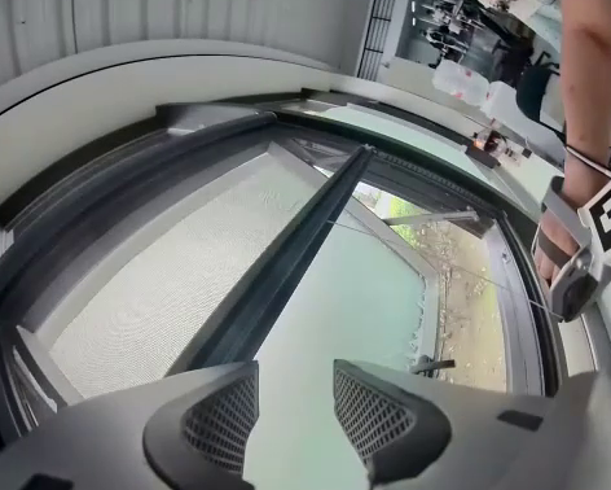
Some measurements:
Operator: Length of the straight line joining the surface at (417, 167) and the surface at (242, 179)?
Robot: 49.1 cm
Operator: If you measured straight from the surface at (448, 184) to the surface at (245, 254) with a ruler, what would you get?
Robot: 57.0 cm
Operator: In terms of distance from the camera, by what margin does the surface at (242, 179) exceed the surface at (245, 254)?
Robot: 12.5 cm
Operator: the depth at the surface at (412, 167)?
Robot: 50.7 cm
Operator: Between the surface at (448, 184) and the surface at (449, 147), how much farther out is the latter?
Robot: 110.0 cm
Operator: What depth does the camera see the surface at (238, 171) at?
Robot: 54.4 cm
